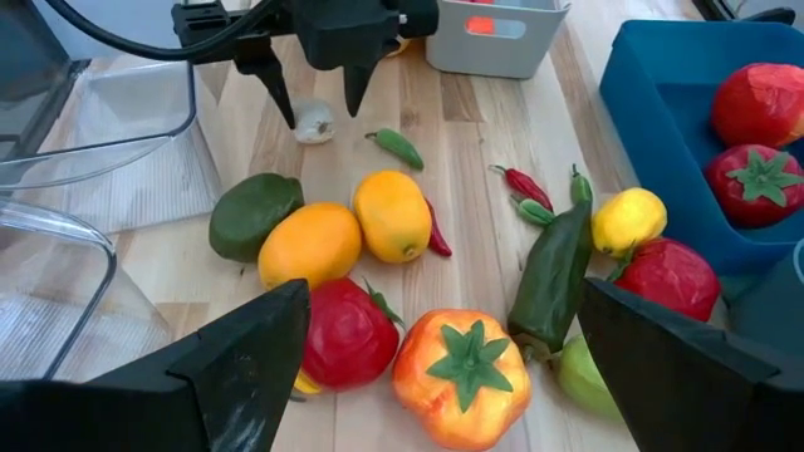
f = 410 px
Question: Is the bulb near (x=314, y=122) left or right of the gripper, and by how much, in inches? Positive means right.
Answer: -3.6

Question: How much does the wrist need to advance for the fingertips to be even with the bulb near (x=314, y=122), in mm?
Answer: 265

